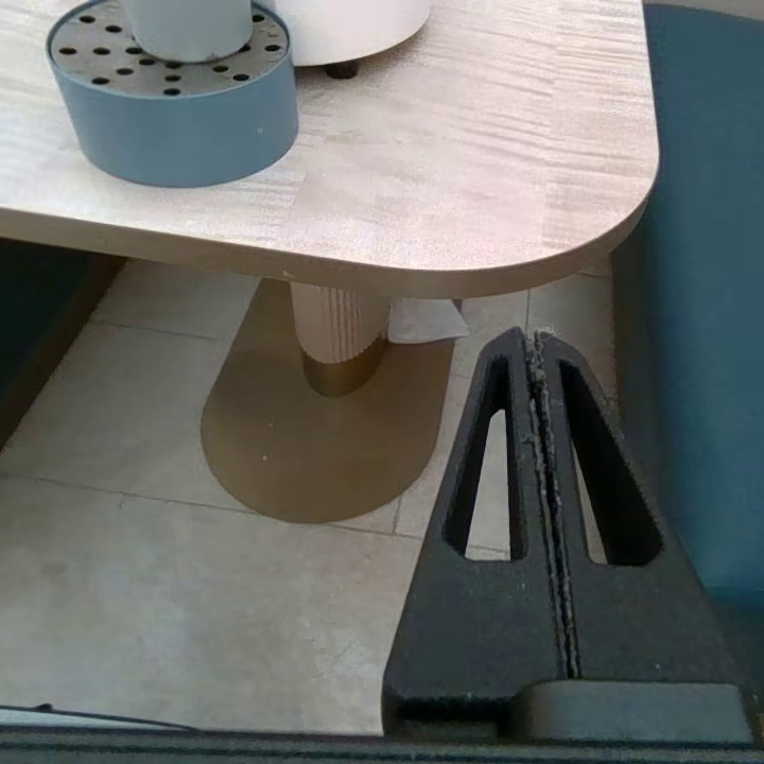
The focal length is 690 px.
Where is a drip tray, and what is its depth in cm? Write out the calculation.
Position in the image: (173, 117)
Edges: (62, 93), (294, 93)
Size in the image = 294 − 62 = 232 px
True size ≈ 11.1 cm
Distance = focal length × true size ÷ size in the image = 690 × 11.1 ÷ 232 = 33.0 cm
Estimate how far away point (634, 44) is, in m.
0.514
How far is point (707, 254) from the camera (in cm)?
83.3
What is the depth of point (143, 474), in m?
1.044
